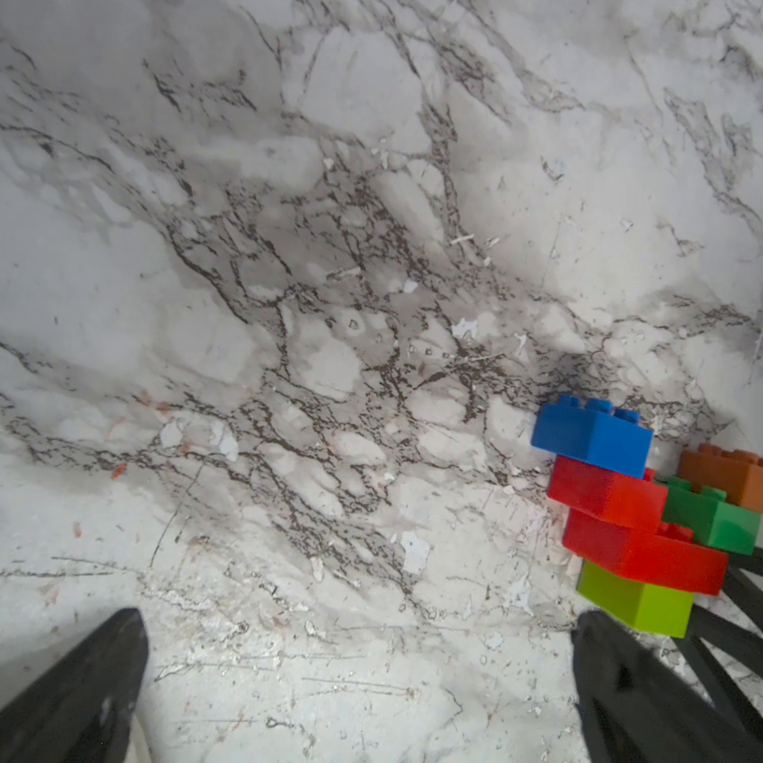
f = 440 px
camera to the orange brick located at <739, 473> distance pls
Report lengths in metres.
0.199 meters.
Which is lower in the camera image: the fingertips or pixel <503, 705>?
Pixel <503, 705>.
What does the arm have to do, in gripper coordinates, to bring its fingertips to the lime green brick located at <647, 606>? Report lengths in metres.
Right by 0.121 meters; down by 0.072 meters; forward by 0.059 meters.
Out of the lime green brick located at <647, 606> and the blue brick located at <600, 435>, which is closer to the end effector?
The blue brick.
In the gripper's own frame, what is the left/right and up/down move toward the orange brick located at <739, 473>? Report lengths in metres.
Right by 0.174 meters; down by 0.037 meters.
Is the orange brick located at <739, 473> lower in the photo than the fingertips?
No.
